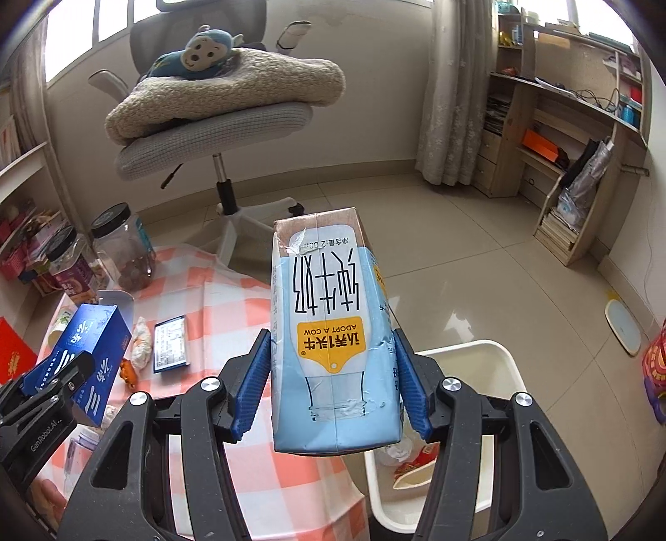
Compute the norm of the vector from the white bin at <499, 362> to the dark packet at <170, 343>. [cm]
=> 47.4 cm.
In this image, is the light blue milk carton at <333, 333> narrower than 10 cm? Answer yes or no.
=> Yes.
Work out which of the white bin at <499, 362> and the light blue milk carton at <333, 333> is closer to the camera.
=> The light blue milk carton.
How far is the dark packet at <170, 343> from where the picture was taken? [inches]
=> 12.1 in.
